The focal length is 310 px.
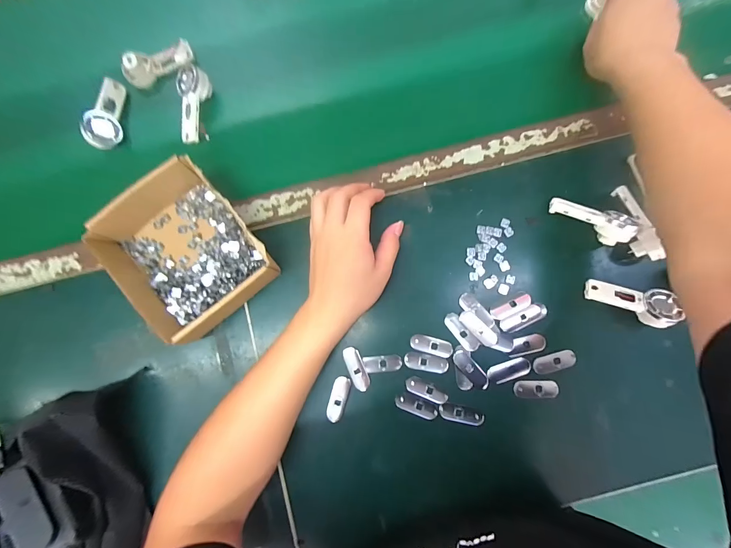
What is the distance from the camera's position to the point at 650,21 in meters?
0.325

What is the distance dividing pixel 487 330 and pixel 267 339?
26.7cm

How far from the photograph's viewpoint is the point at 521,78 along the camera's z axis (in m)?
0.516

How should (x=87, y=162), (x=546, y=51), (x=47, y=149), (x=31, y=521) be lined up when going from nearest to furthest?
(x=31, y=521)
(x=546, y=51)
(x=47, y=149)
(x=87, y=162)

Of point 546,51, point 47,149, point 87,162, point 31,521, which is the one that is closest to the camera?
point 31,521

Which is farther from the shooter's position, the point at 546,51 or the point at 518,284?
the point at 546,51

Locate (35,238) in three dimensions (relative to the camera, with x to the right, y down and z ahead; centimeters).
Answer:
(-106.6, -11.4, 101.2)

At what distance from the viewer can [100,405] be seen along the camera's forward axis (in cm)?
32.8

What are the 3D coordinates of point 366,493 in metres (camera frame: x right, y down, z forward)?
(0.001, 0.252, 0.359)

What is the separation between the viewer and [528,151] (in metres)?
0.400

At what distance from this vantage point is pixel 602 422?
14.36 inches

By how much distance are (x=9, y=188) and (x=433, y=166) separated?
1276 millimetres

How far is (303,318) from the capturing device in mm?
338

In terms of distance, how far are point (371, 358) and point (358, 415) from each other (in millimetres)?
68

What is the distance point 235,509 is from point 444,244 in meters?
0.358

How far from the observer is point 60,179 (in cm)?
109.4

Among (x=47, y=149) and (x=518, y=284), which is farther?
(x=47, y=149)

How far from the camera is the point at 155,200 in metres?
0.376

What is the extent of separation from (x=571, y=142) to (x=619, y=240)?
0.451ft

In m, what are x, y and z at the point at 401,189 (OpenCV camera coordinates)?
(0.046, -0.108, 0.400)

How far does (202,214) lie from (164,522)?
0.320m

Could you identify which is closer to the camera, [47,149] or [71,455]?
[71,455]

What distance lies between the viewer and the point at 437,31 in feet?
1.694
